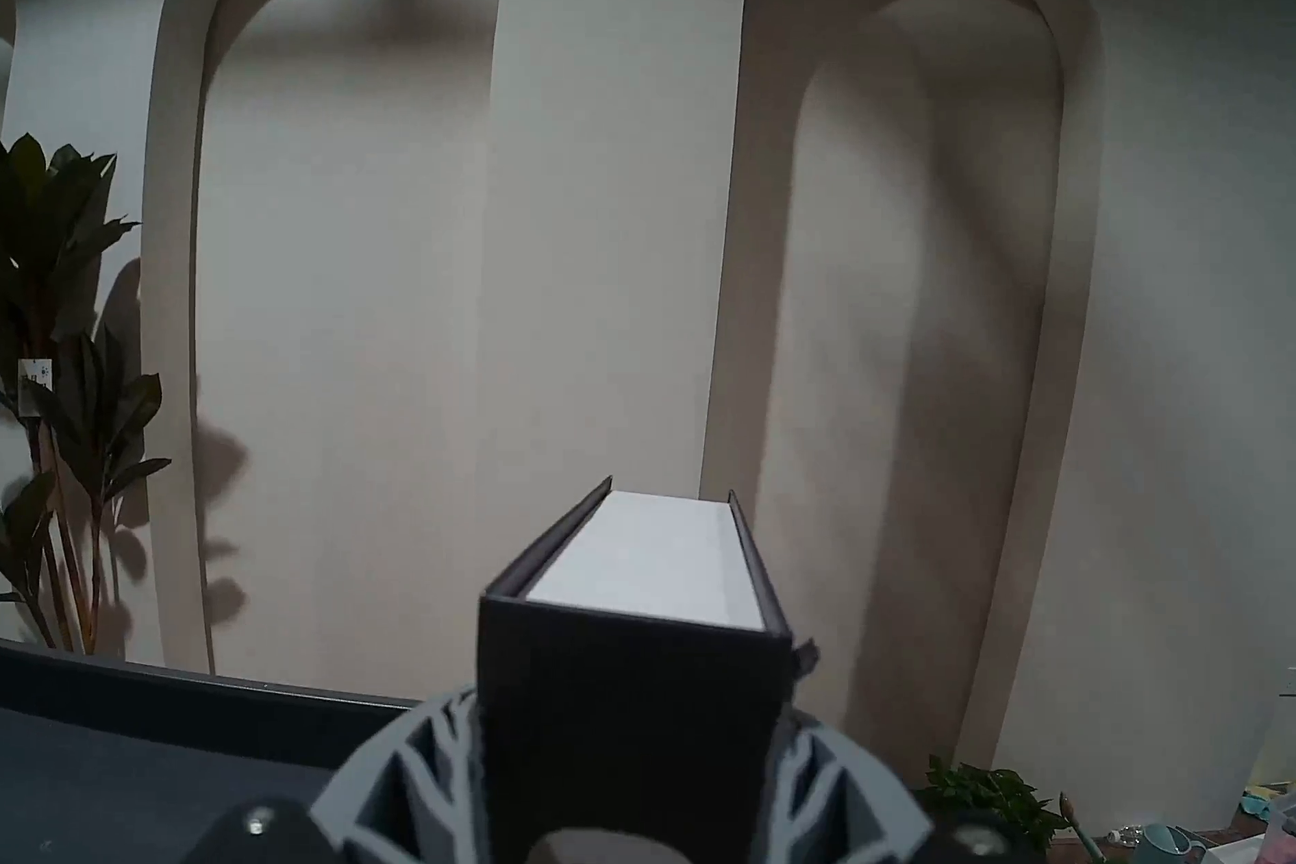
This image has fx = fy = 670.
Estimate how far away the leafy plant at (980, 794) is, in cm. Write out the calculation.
True size ≈ 31.9 cm
Edge pixels: (927, 775), (1066, 826)
Apparent size = √((1066 − 927)² + (826 − 775)²) = 148 px
Depth = focal length × true size / apparent size = 670 × 31.9 / 148 = 144.4 cm
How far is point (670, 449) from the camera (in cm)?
141.3
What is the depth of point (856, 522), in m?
1.618
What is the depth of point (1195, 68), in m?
1.151
